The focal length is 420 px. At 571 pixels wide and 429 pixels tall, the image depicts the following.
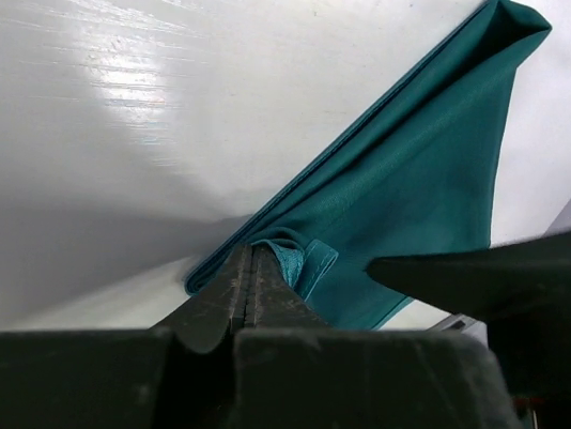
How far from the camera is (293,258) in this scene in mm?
161

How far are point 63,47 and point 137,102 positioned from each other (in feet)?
0.068

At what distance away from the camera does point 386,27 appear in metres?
0.142

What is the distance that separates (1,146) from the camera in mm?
84

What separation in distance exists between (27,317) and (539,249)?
0.643 ft

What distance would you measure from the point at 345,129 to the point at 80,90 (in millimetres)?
101

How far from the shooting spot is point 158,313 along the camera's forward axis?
0.154 m

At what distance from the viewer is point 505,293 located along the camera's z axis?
20.2cm

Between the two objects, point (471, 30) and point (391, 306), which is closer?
point (471, 30)

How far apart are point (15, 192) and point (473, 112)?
0.196 m

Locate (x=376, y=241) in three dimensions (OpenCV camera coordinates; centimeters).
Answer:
(4.9, 1.4, 22.7)

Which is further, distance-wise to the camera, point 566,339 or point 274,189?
point 566,339

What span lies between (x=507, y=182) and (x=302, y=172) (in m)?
0.271

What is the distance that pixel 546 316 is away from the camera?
0.648ft

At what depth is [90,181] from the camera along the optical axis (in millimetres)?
103

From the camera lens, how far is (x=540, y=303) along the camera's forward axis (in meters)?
0.202

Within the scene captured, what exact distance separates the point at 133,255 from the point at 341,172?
0.088 metres

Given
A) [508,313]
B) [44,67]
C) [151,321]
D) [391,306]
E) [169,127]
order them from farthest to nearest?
[391,306]
[508,313]
[151,321]
[169,127]
[44,67]

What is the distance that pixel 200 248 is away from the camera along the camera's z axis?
147mm

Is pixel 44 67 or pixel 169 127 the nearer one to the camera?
pixel 44 67

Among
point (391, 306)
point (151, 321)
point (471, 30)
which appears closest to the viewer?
point (151, 321)

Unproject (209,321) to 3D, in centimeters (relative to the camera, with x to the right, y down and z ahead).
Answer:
(-1.5, 2.1, 8.1)

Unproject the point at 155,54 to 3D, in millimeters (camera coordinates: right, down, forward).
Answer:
(-30, -37, 95)
